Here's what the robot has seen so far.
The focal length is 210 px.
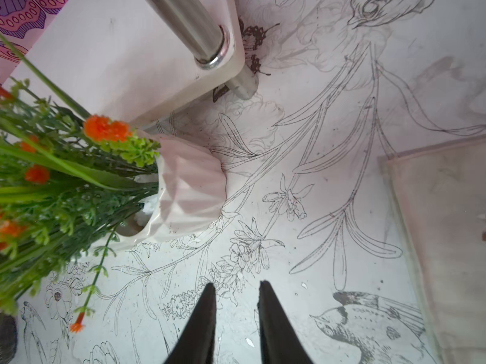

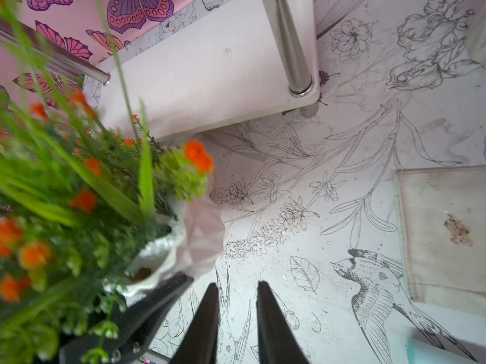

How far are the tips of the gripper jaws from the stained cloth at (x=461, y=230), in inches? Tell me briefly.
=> Approximately 9.8 inches.
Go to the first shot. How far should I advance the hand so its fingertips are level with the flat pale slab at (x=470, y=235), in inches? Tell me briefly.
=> 1.3 inches along the approach axis.
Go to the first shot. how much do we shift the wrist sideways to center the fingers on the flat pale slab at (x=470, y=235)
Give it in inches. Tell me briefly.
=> About 5.5 inches to the right.
